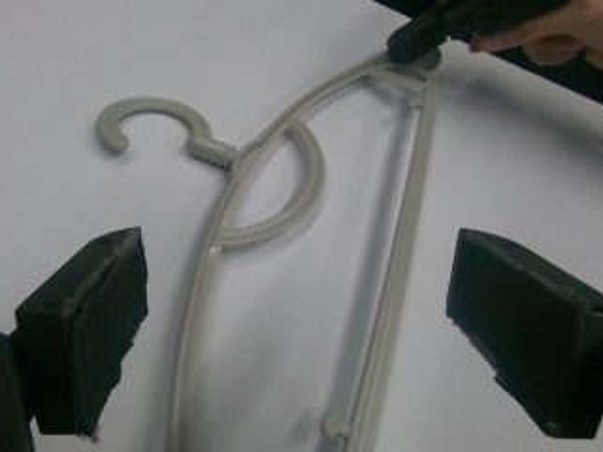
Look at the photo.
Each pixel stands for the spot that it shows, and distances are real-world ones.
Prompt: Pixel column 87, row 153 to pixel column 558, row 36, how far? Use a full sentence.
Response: Measured point to point, pixel column 87, row 153 and pixel column 558, row 36 are 13.0 inches apart.

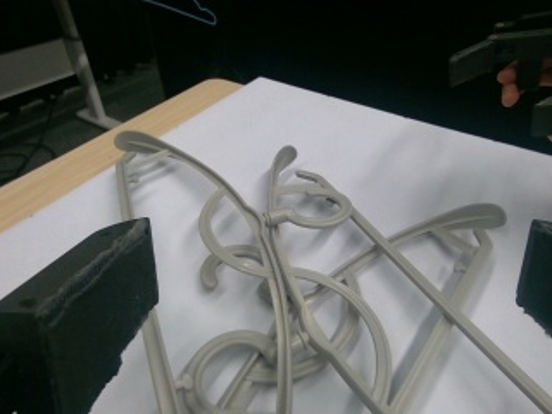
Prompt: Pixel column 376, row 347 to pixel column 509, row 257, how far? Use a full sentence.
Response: Measured point to point, pixel column 376, row 347 and pixel column 509, row 257 are 6.9 inches apart.

